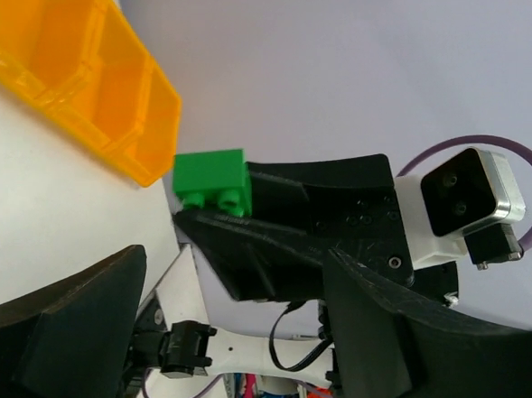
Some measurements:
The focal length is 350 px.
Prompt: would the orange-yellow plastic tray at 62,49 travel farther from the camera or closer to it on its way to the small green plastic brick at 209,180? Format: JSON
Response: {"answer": "closer"}

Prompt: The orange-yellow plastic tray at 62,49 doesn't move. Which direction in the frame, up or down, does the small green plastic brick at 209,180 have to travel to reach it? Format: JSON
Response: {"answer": "up"}

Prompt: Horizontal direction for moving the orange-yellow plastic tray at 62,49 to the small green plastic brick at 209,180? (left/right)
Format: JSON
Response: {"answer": "right"}

